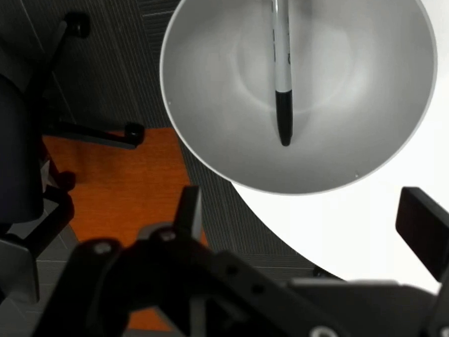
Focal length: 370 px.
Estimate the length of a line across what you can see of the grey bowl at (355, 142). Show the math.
Real size ≈ 17.8 cm
Opposite edges: (160, 86), (434, 86)
Size in the image = 434 − 160 = 274 px
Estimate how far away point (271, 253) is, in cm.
140.5
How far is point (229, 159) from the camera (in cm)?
31.5
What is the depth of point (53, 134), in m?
1.117
